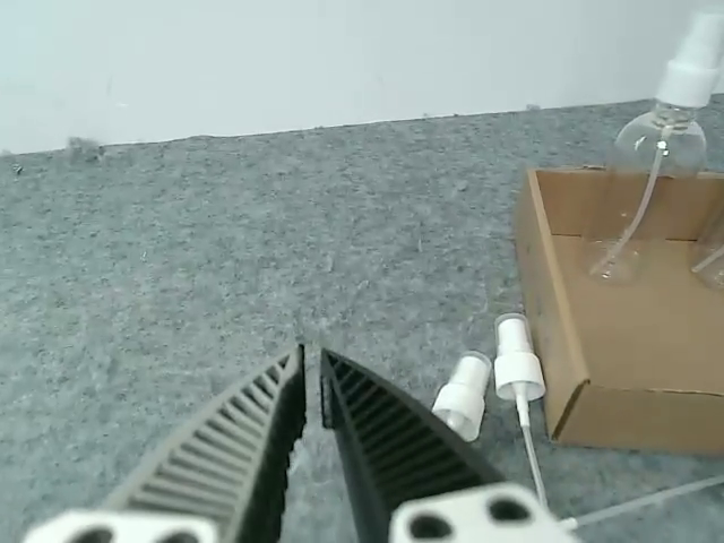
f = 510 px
1. whats closer to the camera point [358, 206] or point [699, 16]
point [699, 16]
2. Okay, point [498, 500] versus point [334, 216]: which one's closer to the camera?
point [498, 500]
3. what's the real distance point [78, 234] to point [699, 16]
Give it in millimetres.
about 397 millimeters
4. Say the depth of point [324, 144]. Give it in millimetres.
about 455 millimeters
